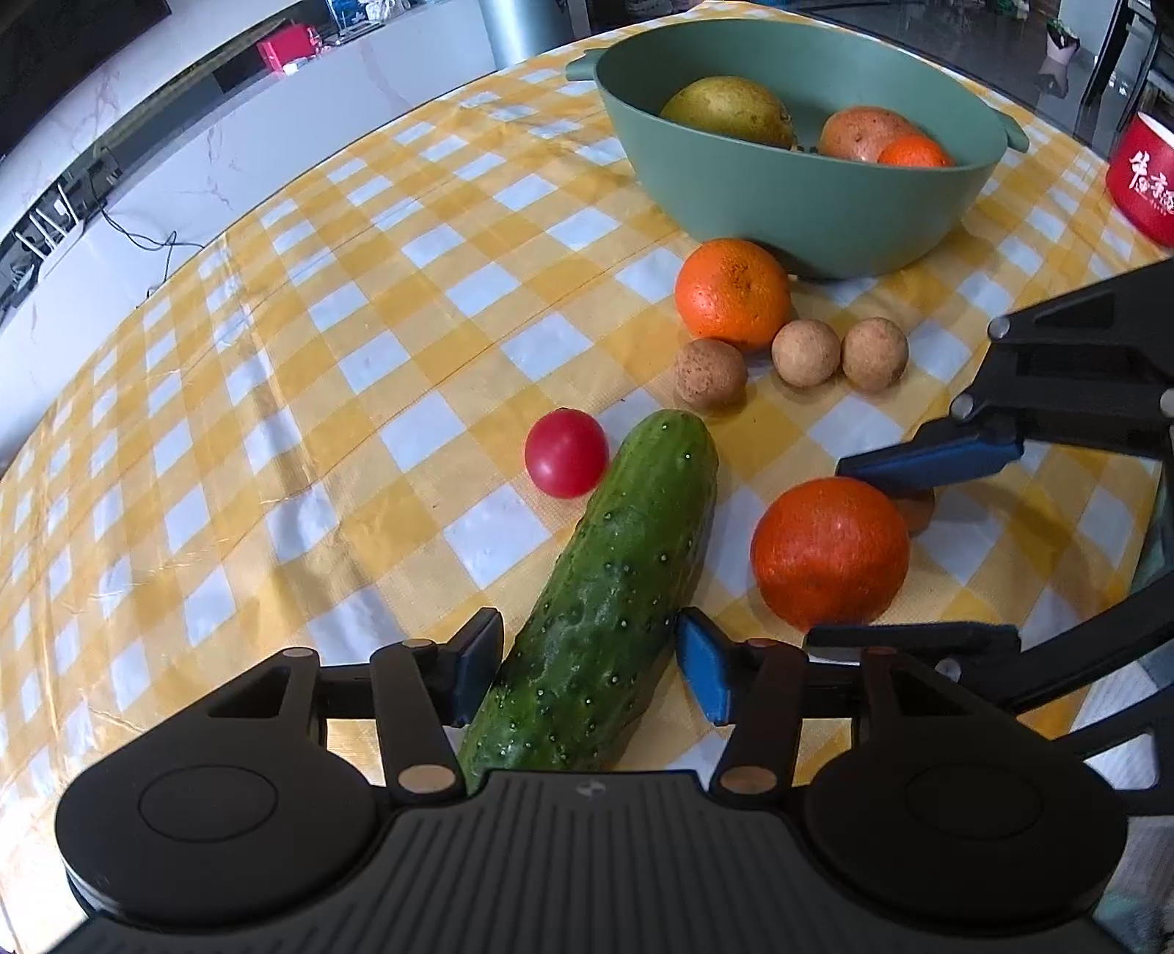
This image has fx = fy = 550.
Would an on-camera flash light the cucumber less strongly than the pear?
no
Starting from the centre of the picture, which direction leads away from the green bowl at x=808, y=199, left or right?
left
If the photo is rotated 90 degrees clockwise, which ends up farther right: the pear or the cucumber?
the pear
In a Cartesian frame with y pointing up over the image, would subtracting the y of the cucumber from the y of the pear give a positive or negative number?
positive
